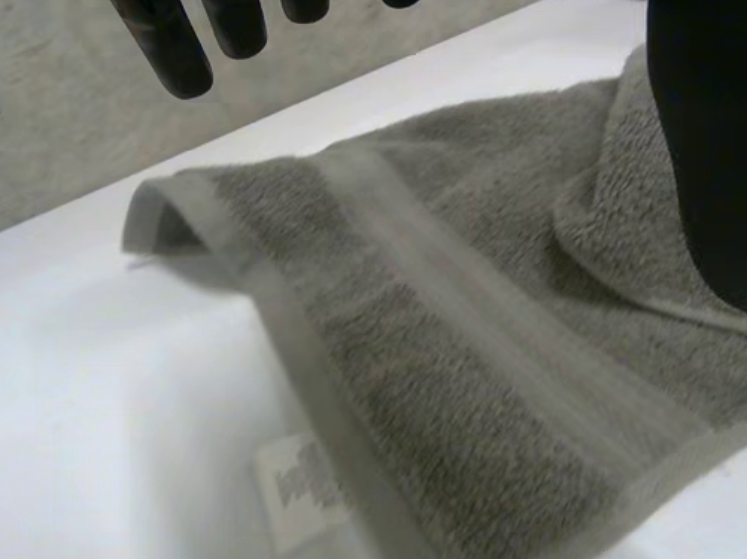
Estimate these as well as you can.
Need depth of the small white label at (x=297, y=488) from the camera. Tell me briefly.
209mm or so.
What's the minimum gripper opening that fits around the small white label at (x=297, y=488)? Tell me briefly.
26mm or so.
